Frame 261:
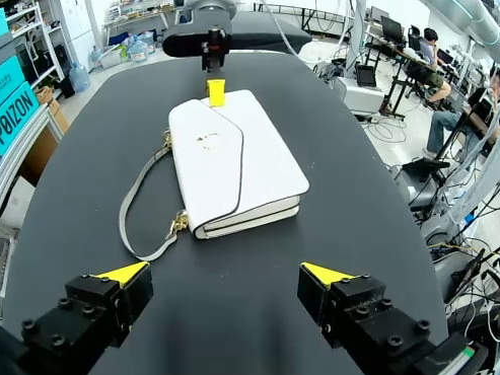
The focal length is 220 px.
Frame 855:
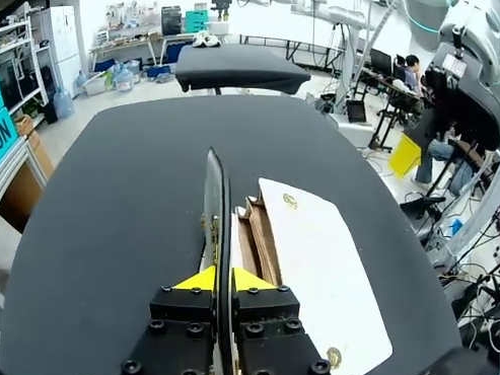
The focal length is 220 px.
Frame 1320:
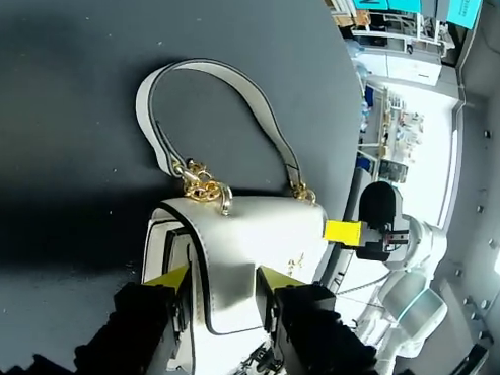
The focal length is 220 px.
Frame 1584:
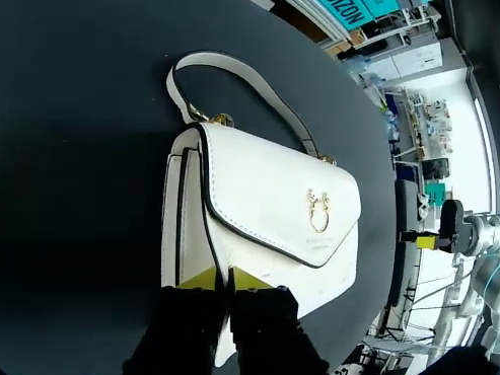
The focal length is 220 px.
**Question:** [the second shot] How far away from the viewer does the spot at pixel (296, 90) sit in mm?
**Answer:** 1066mm

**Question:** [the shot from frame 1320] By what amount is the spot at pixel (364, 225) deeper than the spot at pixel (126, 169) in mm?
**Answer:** 147mm

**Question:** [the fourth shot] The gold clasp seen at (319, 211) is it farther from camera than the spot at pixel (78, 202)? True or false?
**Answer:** true

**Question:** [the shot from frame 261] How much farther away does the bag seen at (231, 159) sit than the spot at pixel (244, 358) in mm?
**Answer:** 82mm

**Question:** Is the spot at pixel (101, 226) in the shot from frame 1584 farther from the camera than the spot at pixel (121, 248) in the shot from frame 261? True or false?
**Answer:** false

